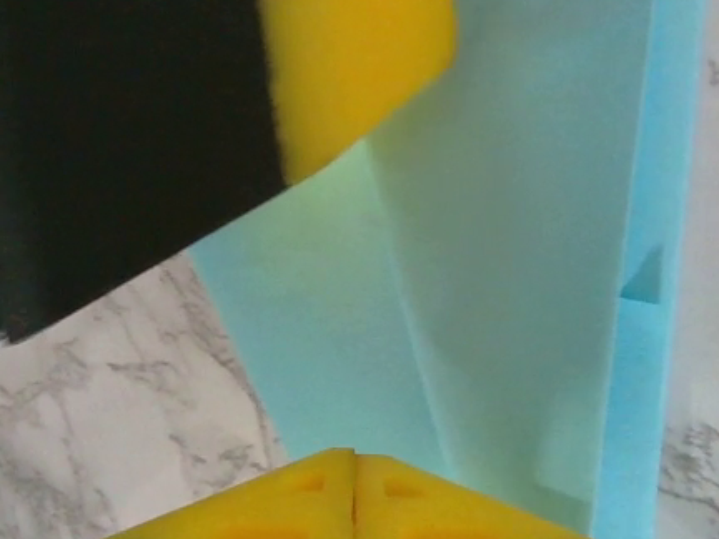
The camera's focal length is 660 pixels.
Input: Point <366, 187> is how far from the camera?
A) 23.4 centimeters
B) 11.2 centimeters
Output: B)
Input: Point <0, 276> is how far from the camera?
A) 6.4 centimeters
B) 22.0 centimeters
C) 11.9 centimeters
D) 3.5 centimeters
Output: A)
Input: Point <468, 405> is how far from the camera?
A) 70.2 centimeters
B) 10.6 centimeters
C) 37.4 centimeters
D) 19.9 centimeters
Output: B)
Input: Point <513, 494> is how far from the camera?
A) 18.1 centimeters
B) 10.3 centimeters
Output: B)
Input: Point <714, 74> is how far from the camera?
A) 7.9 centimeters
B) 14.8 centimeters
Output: A)
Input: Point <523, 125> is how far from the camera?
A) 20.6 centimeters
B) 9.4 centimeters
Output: B)
